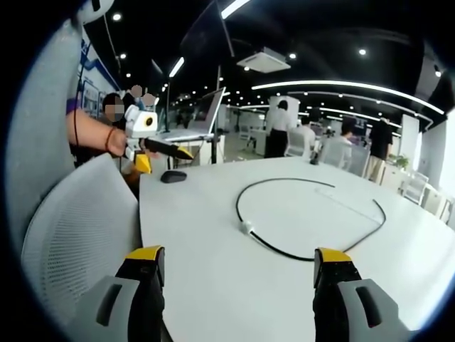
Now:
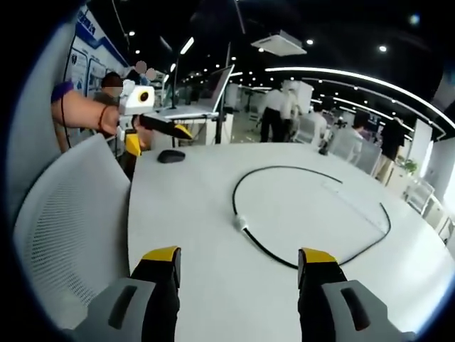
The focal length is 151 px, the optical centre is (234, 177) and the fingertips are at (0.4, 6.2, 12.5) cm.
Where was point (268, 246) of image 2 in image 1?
[275, 245]
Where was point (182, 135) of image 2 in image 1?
[185, 156]
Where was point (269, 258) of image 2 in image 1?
[277, 255]
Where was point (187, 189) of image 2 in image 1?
[193, 203]
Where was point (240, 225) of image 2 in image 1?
[246, 229]
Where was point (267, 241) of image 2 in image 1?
[273, 240]
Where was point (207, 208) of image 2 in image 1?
[213, 218]
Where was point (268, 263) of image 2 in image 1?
[276, 259]
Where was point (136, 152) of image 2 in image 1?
[147, 170]
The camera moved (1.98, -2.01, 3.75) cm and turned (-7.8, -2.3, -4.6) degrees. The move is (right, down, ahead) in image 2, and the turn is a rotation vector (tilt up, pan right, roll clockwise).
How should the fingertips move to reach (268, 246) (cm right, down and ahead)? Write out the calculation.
In image 1: (275, 245)
Lens distortion: small
With the camera's turn undone = (275, 245) rotated by (7.8, 2.3, 4.6) degrees = (275, 225)
Parallax in y = 225 - 246 = -21 px
Pixels from centre = 225 - 177 = 48 px
Depth = (focal length * move down - pixels from centre * move ahead) / parallax = (151 * (-2.01) - 48 * 3.75) / (-21) = (-303.51 - 180) / (-21) = -483.51 / (-21) = 23.0 cm
Right of the camera ~ 5.6 cm
Down from the camera ~ 11.7 cm
From the fingertips = (right, down, depth) - fingertips = (5.6, 11.7, 23.0) - (0.4, 6.2, 12.5) = (5.2, 5.5, 10.5) cm
Would the fingertips close on that exact spot? no
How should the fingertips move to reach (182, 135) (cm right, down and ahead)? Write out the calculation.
In image 1: (185, 156)
Lens distortion: too large to triangulate
Estimated depth ~ 30.5 cm
Right of the camera ~ -11.4 cm
Down from the camera ~ -9.0 cm
From the fingertips = (right, down, depth) - fingertips = (-11.4, -9.0, 30.5) - (0.4, 6.2, 12.5) = (-11.8, -15.2, 18.0) cm
Would the fingertips close on that exact spot? no
